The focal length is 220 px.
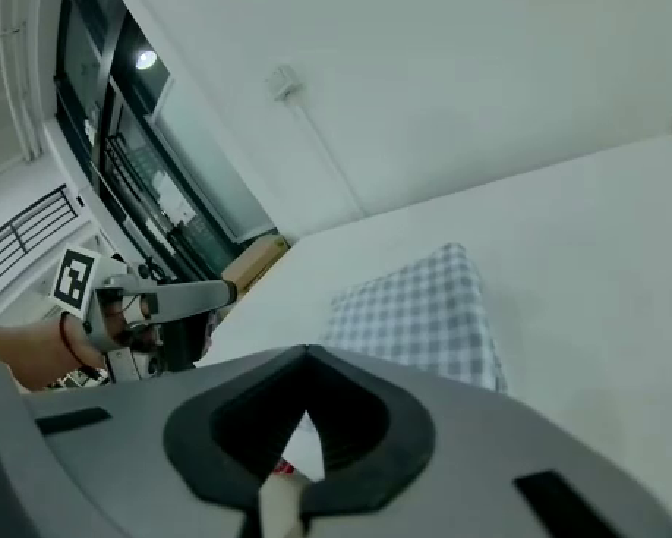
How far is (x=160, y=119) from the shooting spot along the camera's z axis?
3.643 ft

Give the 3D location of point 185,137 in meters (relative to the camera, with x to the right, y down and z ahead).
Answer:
(-1.040, -0.902, 1.154)

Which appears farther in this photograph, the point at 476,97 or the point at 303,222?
the point at 303,222

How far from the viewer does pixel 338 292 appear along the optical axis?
1.461 ft

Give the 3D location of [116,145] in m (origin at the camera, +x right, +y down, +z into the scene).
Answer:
(-2.260, -1.219, 1.406)

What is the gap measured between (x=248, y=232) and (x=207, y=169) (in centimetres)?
55.3

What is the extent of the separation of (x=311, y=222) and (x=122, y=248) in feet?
12.044

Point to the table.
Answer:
[637,238]

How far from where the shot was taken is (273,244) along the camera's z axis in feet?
2.757

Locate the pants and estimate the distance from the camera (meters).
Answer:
[422, 312], 0.289 meters

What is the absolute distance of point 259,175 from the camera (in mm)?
764

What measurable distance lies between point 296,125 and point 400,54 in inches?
14.31

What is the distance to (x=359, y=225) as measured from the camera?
67.6 centimetres

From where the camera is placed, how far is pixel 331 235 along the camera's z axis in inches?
28.76

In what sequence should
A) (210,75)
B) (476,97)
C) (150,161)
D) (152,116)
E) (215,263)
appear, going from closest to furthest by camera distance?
(476,97) → (210,75) → (152,116) → (150,161) → (215,263)

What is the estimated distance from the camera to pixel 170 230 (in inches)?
74.45

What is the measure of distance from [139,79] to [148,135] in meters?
0.532

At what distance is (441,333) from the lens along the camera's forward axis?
253 mm

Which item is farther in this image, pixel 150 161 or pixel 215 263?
pixel 215 263
